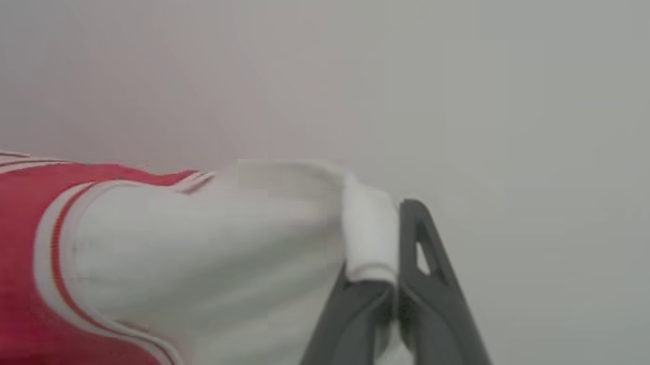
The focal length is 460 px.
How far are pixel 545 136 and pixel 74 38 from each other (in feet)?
1.013

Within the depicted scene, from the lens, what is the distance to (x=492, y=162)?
272 mm

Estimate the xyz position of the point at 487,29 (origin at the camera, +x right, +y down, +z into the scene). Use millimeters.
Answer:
(94, -89, 252)

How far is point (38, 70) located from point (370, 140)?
0.805ft

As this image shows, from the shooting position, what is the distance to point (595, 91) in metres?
0.248

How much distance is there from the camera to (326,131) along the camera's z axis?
11.41 inches

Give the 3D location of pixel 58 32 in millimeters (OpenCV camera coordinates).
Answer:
(-178, -101, 322)

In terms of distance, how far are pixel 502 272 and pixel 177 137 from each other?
0.228 meters

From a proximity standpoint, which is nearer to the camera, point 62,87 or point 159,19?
point 159,19

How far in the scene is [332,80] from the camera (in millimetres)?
280

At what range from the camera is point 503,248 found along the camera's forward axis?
28.5 cm

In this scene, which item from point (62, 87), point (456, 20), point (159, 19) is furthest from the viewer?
point (62, 87)

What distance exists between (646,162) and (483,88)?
0.352ft

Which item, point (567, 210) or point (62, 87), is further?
point (62, 87)

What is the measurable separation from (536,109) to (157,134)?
0.242 m

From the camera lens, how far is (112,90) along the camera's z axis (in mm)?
318

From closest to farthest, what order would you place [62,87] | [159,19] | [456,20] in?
[456,20]
[159,19]
[62,87]

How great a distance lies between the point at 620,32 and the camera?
9.41 inches

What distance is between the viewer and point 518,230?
11.03 inches

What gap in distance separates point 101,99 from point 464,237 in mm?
256

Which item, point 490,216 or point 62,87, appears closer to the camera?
point 490,216

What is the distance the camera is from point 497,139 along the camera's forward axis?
0.268m

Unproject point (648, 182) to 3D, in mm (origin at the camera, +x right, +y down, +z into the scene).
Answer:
(194, 1, 255)
